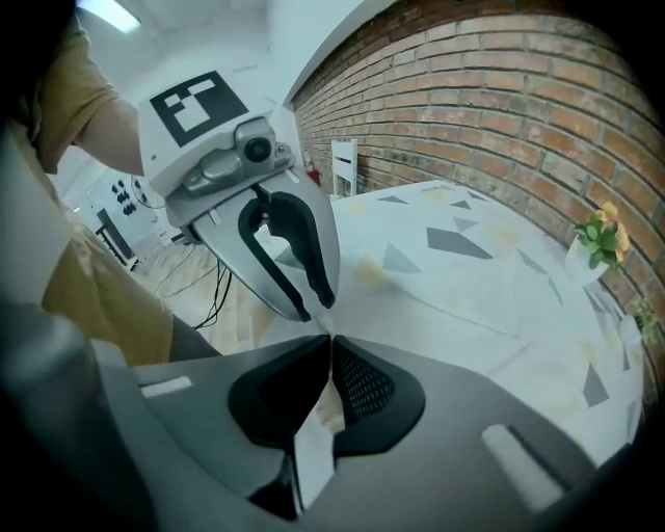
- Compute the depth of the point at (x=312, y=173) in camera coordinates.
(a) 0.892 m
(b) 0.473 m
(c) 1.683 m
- (c)
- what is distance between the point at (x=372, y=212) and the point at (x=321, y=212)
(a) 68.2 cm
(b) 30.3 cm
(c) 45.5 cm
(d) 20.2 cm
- (d)
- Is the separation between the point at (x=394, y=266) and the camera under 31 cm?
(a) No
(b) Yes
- (b)
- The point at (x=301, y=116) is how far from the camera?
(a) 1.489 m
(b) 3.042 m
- (a)
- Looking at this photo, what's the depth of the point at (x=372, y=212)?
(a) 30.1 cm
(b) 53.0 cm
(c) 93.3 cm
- (a)
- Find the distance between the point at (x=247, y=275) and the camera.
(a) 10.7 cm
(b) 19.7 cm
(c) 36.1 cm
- (a)
